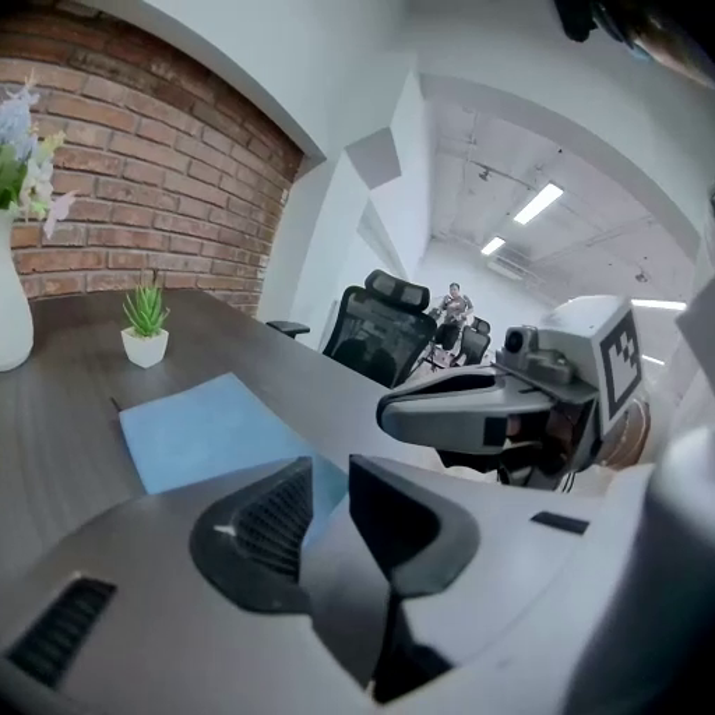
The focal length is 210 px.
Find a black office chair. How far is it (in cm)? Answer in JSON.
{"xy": [377, 327], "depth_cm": 110.3}
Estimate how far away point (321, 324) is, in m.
1.359
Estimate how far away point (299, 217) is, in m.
0.842
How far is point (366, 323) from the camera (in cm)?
111.7
